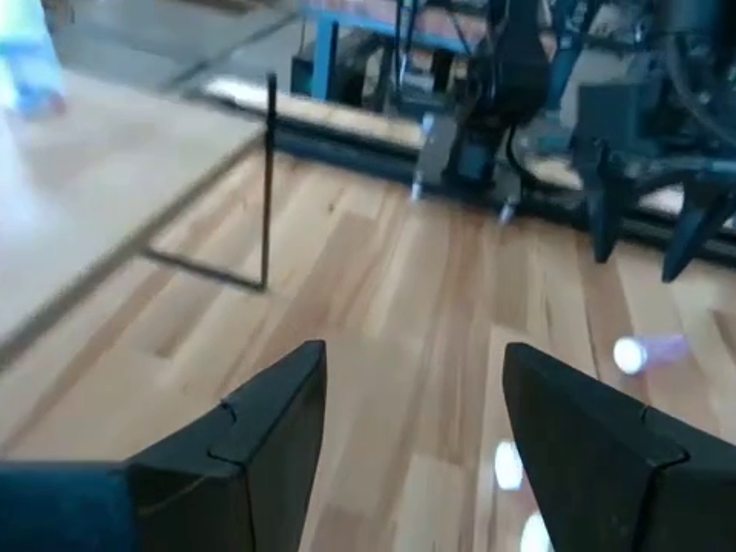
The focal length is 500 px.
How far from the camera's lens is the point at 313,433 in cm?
9.0

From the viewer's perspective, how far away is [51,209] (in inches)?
8.82

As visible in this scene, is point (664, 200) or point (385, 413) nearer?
point (385, 413)

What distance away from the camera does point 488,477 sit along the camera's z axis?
30.8 cm

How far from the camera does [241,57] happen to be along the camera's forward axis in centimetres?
329.7

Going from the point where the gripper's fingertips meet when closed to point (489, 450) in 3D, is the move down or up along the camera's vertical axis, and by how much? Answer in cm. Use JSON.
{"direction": "down", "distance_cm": 9.5}

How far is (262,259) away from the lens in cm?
39.0

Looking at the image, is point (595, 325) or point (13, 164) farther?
point (595, 325)

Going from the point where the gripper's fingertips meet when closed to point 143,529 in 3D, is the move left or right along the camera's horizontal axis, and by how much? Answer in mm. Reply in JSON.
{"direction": "left", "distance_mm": 29}

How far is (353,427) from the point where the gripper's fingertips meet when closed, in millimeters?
230

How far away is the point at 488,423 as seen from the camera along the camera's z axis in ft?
1.120

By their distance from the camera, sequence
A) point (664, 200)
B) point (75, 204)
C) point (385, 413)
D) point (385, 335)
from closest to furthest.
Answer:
point (75, 204), point (385, 413), point (385, 335), point (664, 200)

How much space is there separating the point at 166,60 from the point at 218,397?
3.347 metres

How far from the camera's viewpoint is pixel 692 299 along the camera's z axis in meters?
0.492

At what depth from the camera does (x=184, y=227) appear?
0.465m

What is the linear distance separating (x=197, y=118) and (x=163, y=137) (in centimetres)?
3.2

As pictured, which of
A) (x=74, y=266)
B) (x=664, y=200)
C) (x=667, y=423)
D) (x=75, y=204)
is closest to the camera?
(x=667, y=423)

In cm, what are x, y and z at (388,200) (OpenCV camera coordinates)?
(2.3, -8.5, 55.7)

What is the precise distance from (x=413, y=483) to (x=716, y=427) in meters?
0.247

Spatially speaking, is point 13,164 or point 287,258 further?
point 287,258

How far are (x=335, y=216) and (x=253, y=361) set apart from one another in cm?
20.8

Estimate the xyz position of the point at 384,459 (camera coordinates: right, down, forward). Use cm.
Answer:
(1.0, 11.5, 30.9)

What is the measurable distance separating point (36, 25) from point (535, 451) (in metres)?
0.325

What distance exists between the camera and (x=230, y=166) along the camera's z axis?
0.292 m

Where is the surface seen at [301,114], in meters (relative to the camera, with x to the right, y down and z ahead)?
(-0.092, -0.223, 0.689)

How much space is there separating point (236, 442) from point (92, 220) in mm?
196

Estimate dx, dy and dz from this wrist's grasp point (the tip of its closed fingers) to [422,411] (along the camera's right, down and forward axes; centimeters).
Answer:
(2.5, 7.4, 23.3)
